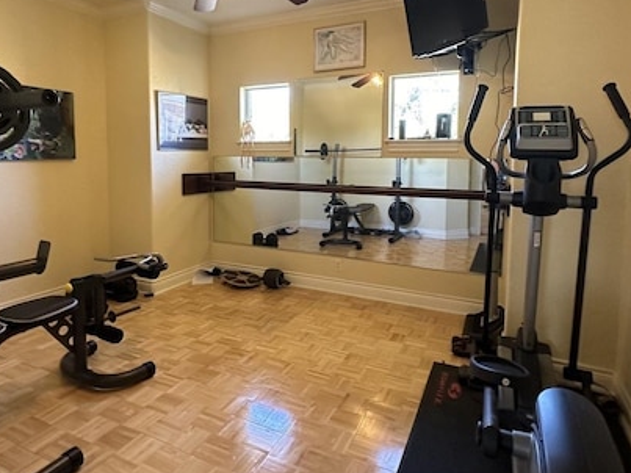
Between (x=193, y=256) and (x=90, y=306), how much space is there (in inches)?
73.3

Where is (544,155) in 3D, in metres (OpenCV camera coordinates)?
(1.06, -0.39, 1.87)

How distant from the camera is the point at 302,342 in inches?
117

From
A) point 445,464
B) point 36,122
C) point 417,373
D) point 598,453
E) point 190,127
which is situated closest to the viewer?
point 598,453

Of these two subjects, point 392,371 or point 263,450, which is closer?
point 263,450

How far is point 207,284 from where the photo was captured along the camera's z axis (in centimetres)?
423

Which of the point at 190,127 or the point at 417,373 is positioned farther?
the point at 190,127

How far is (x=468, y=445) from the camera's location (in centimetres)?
200

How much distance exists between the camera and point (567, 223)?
94.3 inches

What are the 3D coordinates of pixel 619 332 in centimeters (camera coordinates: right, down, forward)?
(168, 52, 237)

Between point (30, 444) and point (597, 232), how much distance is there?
3.08 meters

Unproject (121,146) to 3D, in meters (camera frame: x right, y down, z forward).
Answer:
(-1.91, -0.90, 3.84)

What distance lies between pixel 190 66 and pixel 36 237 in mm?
2159

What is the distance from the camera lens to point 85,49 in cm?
359

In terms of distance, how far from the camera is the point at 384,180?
4350 mm

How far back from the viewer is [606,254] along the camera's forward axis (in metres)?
2.33

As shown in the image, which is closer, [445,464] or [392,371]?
[445,464]

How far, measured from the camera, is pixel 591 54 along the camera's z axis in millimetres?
2156

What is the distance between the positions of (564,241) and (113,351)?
2.92 meters

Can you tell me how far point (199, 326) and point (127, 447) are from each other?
130 centimetres

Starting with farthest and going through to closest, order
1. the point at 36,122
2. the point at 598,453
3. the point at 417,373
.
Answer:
1. the point at 36,122
2. the point at 417,373
3. the point at 598,453

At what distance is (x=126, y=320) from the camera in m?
3.30

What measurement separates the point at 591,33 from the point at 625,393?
1.92 m
